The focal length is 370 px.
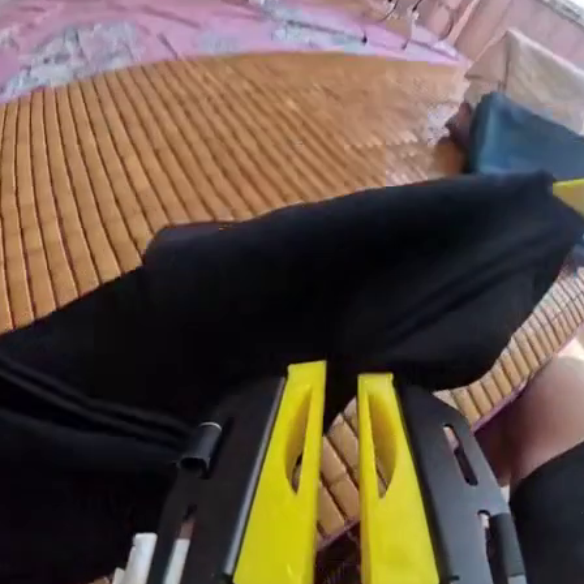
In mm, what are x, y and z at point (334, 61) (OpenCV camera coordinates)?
(81, -559, 811)

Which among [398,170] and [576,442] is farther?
[398,170]

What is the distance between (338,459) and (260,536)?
9.68 inches

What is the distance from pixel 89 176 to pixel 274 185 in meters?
0.25

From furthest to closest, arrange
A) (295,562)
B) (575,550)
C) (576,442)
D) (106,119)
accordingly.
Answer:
(106,119) > (576,442) > (575,550) > (295,562)

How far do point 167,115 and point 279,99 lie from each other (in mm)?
204

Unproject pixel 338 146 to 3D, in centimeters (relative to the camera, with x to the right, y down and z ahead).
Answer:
(6.9, -23.9, 58.5)

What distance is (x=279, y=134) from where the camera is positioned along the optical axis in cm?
57.0

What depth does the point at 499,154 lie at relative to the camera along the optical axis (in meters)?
0.56

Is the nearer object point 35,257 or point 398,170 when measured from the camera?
point 35,257

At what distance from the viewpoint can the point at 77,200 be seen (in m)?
0.42

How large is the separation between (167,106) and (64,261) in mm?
334

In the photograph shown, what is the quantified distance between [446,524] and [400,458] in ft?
0.07

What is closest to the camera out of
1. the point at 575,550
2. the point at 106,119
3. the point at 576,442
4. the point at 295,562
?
the point at 295,562

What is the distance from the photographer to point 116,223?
0.41m

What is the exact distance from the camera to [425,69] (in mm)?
960

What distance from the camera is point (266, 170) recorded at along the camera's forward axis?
1.681ft

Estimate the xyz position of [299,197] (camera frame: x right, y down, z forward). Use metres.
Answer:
(0.007, -0.126, 0.492)

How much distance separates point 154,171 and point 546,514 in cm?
62.6

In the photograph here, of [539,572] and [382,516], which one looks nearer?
[382,516]

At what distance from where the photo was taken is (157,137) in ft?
1.68

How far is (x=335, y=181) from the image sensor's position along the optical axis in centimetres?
52.5

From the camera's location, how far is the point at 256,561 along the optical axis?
2.26 inches
